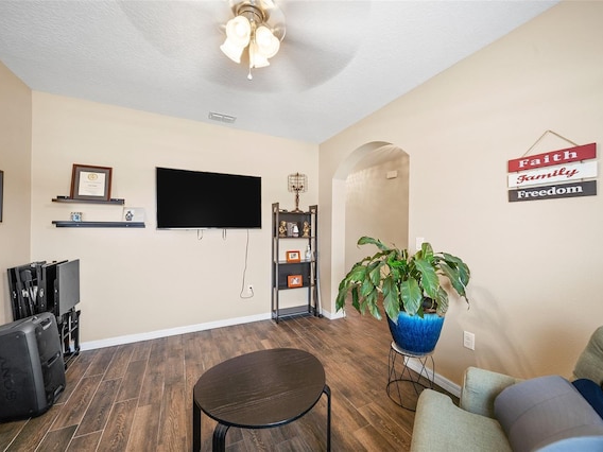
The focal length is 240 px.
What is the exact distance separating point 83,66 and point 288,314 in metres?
3.39

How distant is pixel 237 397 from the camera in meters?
1.21

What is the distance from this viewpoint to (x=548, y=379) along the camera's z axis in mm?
1011

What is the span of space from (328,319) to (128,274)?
2.54 m

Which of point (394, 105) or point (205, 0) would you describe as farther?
point (394, 105)

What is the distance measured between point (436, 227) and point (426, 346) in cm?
97

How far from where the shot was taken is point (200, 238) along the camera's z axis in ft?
9.81

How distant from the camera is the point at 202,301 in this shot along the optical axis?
9.85ft

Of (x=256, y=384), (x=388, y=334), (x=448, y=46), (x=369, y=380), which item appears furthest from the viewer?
(x=388, y=334)

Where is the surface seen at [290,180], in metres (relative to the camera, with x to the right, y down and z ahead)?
(-0.16, -0.66, 3.49)

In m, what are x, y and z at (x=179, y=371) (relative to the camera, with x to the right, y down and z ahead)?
(-1.10, 1.32, 2.16)

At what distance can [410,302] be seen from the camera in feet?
4.77

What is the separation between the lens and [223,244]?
3.11 metres

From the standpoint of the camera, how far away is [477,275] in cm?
176

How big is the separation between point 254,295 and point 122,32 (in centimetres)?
288

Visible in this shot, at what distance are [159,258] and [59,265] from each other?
85cm

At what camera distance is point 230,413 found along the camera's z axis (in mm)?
1102

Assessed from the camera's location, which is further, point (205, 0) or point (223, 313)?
point (223, 313)

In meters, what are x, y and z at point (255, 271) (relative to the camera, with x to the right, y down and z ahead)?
(-0.64, 0.63, 3.31)

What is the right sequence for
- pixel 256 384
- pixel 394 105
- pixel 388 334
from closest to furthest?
1. pixel 256 384
2. pixel 394 105
3. pixel 388 334

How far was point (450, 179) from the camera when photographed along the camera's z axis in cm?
193

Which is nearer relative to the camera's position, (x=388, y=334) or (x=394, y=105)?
(x=394, y=105)

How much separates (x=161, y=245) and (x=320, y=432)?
8.00 ft
